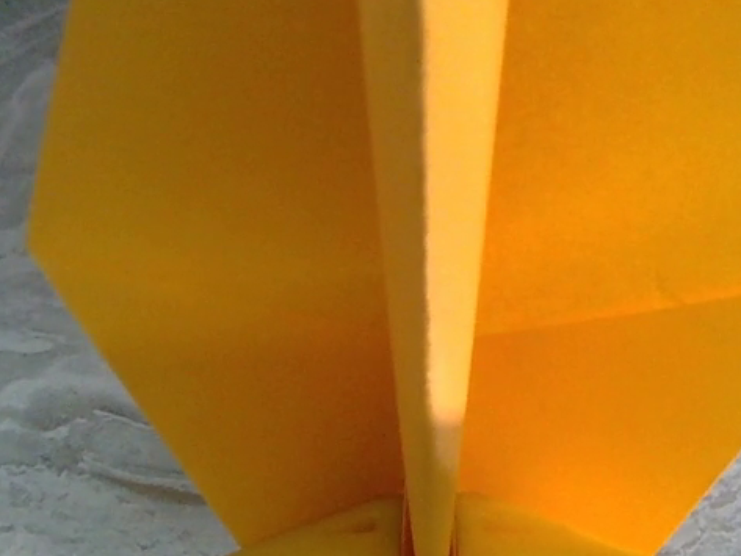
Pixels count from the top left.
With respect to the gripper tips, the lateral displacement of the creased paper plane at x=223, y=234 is 0.023 meters left.
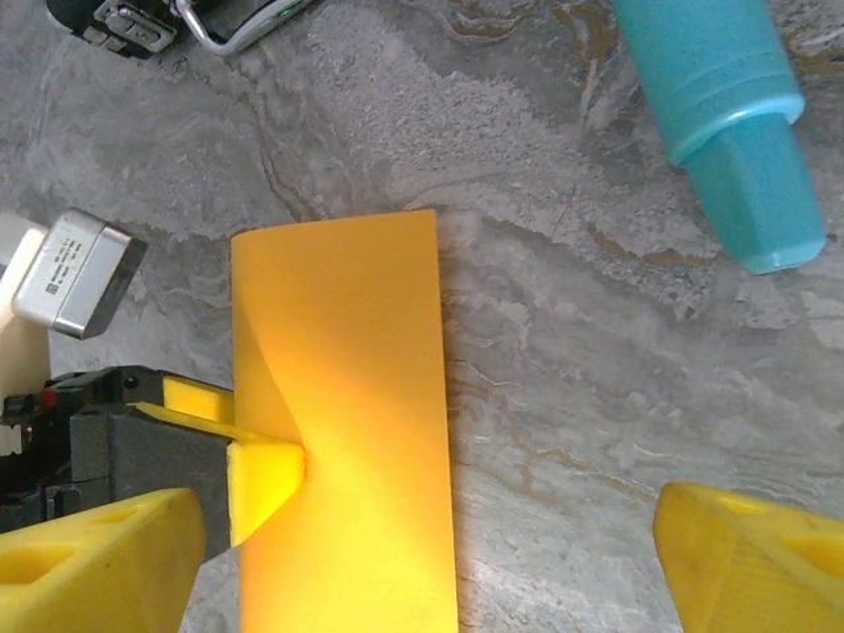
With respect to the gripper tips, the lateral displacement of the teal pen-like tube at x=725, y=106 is 0.072 meters right.
